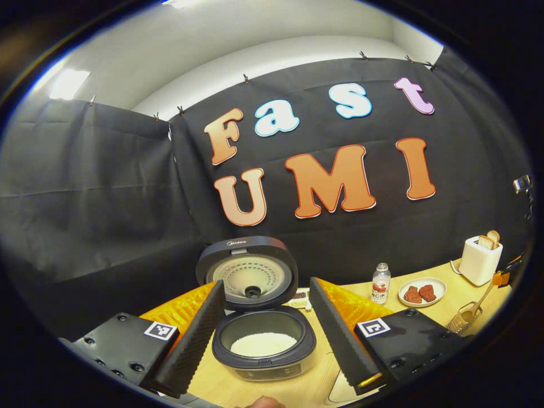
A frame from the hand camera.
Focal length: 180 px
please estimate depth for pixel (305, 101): 74.6 cm.
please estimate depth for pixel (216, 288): 12.5 cm.
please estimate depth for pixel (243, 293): 40.1 cm.
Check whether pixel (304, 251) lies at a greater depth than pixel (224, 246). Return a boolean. True
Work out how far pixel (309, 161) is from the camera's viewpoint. 75.2 cm.
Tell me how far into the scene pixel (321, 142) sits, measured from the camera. 72.3 cm.
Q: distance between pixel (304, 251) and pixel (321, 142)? 56.2 cm.
